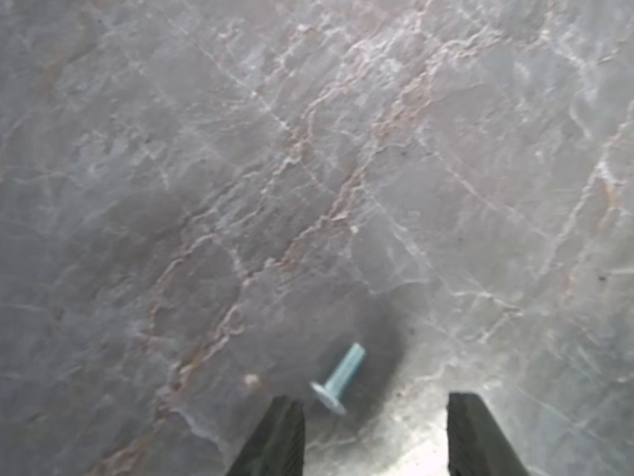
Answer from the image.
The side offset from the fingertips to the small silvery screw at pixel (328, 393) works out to 0.01 meters to the left.
